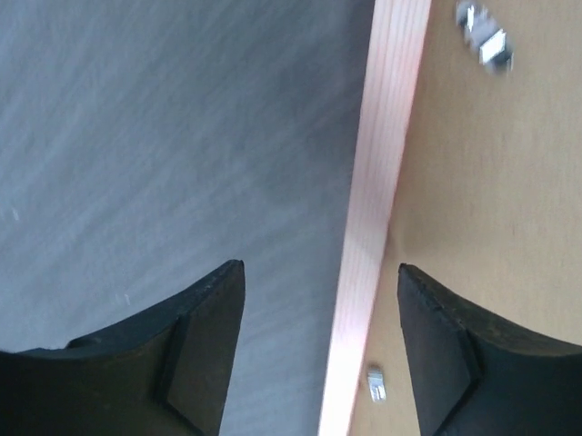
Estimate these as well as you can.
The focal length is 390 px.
If I'm looking through this camera, how far away is the small metal clip @ <486, 36>? Use mm.
115 millimeters

How far must I translate sideways so my jaws align with the small metal clip @ <486, 36>? Use mm.
right: 50 millimeters

